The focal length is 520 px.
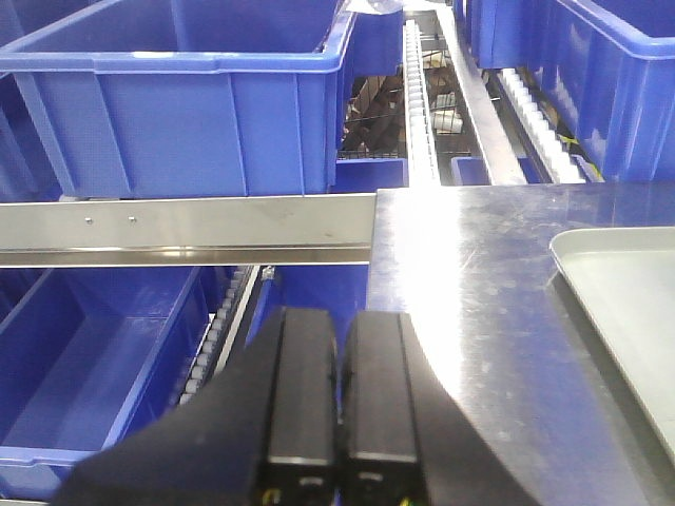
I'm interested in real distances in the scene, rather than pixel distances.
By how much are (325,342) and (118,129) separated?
51.3 centimetres

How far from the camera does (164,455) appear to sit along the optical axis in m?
0.066

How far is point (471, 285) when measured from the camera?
382 millimetres

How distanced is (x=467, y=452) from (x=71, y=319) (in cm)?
133.5

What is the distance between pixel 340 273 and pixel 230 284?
0.357 metres

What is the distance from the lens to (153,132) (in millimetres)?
553

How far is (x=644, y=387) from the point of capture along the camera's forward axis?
27.9 centimetres

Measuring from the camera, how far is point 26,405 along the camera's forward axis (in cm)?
107.2

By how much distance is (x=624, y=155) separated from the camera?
0.538 metres

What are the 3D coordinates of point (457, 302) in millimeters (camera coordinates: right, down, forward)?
(92, 52, 366)

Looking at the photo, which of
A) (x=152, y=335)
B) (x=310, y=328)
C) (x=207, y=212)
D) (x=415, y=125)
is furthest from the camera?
(x=152, y=335)

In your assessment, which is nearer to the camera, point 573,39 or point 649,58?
point 649,58

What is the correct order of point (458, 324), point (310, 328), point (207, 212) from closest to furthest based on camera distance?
point (310, 328) < point (458, 324) < point (207, 212)

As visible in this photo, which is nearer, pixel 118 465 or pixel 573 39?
pixel 118 465

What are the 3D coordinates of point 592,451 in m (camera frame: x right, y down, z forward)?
(0.127, 0.107, 0.249)

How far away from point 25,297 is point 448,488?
1.227 m

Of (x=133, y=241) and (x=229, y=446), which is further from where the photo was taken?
(x=133, y=241)

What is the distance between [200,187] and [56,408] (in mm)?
744

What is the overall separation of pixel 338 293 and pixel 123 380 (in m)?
0.500

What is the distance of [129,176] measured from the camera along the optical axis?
0.590 m

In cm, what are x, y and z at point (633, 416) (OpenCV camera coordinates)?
(15.7, 9.7, 26.6)

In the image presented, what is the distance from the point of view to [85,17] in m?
0.675

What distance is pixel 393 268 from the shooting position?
413 millimetres
